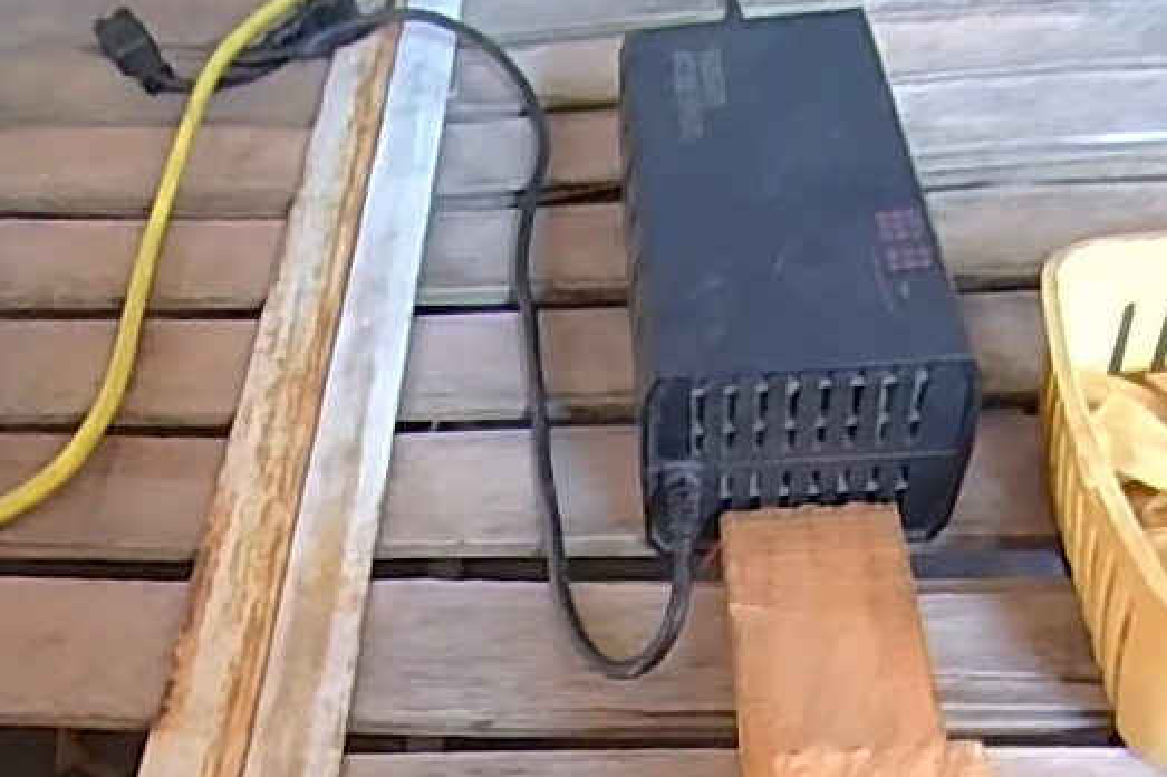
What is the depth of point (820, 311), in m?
0.437
